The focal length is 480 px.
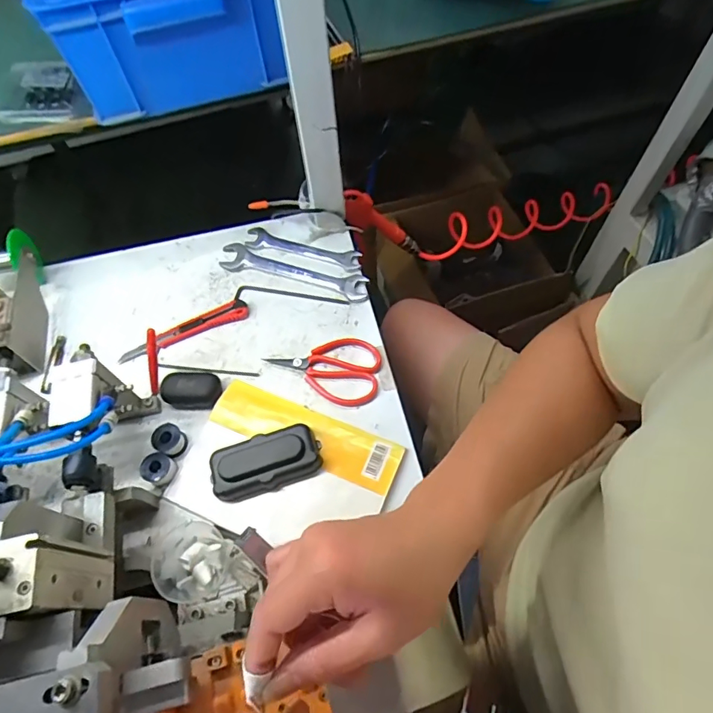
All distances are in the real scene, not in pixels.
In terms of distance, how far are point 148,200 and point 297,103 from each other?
89.8 cm

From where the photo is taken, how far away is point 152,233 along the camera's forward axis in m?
1.301

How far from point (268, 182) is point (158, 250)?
550 millimetres

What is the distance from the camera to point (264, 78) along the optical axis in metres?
0.551

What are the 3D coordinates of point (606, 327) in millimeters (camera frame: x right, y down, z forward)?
(175, -20, 337)

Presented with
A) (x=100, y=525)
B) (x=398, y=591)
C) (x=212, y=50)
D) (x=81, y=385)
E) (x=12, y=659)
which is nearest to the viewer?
(x=398, y=591)

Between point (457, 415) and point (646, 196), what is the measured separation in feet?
1.903

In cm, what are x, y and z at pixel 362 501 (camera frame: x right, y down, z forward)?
(0.6, 14.0, 46.4)

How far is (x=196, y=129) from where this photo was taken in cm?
105.8

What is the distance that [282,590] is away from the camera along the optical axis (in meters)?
0.246

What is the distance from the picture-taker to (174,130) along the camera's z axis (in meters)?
1.077

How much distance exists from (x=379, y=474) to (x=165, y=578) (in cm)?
22.1

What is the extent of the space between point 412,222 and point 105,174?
77.7cm

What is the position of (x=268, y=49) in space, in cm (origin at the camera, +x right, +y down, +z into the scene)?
(-9.5, -33.3, 52.3)

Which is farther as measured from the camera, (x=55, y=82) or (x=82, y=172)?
(x=82, y=172)

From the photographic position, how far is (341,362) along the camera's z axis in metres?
0.543

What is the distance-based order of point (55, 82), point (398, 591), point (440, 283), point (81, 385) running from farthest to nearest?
point (440, 283) > point (55, 82) > point (81, 385) > point (398, 591)

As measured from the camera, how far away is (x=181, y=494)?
48.1cm

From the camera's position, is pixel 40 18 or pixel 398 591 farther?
pixel 40 18

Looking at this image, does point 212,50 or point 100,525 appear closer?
point 100,525

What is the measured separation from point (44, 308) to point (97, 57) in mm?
291

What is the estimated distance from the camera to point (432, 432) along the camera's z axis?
66.7cm

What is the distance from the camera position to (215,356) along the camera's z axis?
1.827 ft
